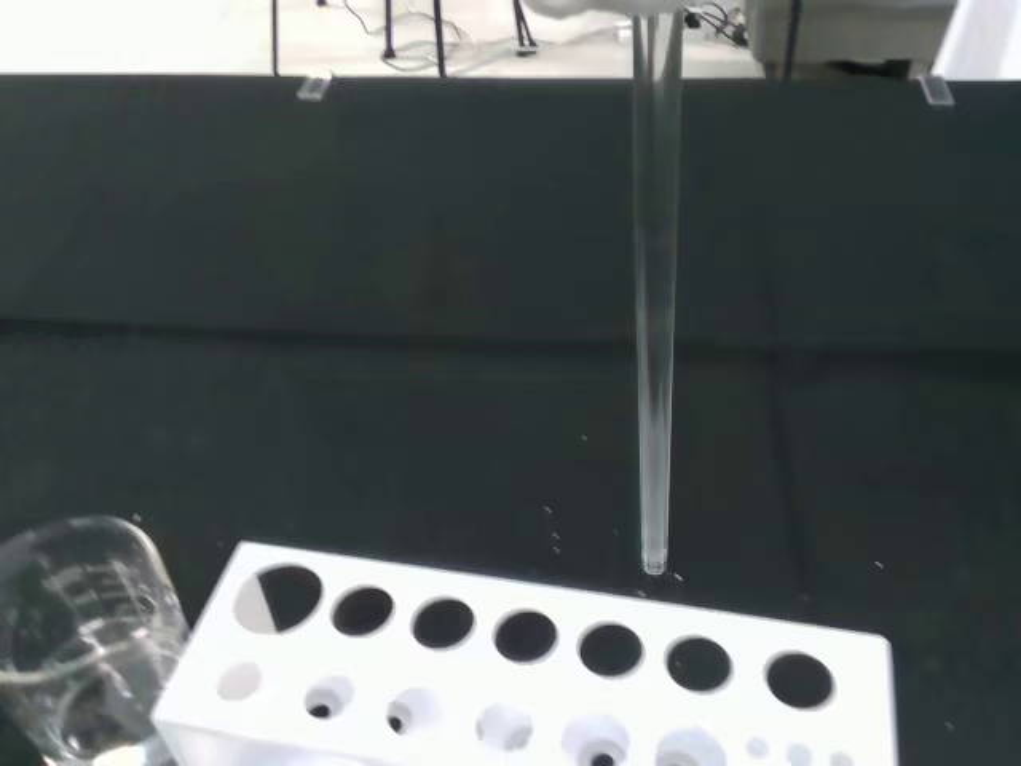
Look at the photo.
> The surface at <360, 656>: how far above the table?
8.9 centimeters.
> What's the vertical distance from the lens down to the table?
37.6 centimeters.
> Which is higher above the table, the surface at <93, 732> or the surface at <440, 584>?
The surface at <440, 584>.
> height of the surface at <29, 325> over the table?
0.0 centimeters.
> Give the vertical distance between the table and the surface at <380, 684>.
8.9 centimeters.
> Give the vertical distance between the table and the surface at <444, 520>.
0.0 centimeters.
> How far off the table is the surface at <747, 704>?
8.9 centimeters.
